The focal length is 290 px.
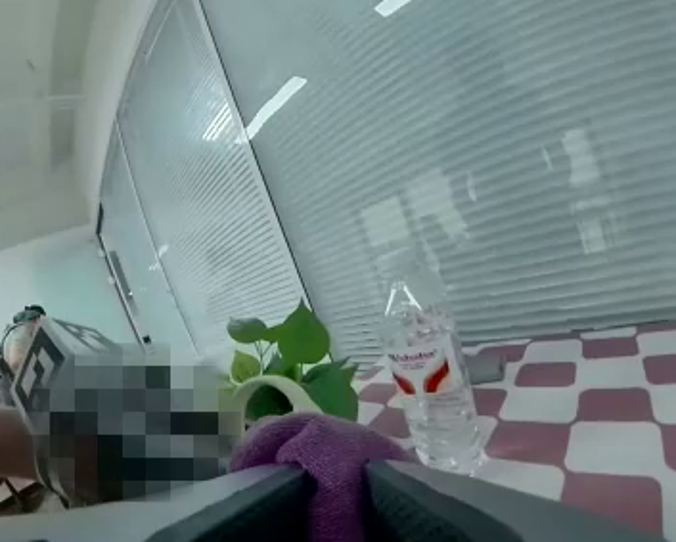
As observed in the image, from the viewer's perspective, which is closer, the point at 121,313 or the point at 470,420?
the point at 470,420

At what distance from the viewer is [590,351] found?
13.29 inches

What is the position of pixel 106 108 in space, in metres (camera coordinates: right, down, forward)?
(-1.557, -1.175, 1.575)

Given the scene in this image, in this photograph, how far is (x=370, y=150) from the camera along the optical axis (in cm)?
60.4

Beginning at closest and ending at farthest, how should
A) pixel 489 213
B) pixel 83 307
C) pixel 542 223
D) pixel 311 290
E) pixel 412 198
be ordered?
1. pixel 542 223
2. pixel 489 213
3. pixel 412 198
4. pixel 311 290
5. pixel 83 307

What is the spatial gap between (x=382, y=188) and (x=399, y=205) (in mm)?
53

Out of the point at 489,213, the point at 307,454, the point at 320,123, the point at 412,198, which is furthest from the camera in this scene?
the point at 320,123

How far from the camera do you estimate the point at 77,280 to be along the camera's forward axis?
260.0cm

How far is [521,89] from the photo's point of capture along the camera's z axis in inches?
15.79

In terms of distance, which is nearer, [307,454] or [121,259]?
[307,454]

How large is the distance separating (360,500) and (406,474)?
2.2 cm

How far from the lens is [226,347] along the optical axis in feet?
4.216

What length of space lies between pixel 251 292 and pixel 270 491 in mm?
976

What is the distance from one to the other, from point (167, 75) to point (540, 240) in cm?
145.0

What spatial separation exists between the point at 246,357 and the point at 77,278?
359.4 centimetres

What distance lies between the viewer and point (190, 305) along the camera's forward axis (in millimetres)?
1434

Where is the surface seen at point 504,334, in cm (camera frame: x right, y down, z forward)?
(32.6, 11.5, 50.9)

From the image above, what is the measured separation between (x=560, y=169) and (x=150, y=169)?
1662 mm

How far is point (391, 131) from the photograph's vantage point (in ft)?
1.851

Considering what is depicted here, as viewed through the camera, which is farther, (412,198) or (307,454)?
(412,198)

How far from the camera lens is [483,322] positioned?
53.5cm

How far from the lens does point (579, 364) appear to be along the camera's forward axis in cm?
32.3

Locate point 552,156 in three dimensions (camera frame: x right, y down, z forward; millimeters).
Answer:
(342, -196, 401)
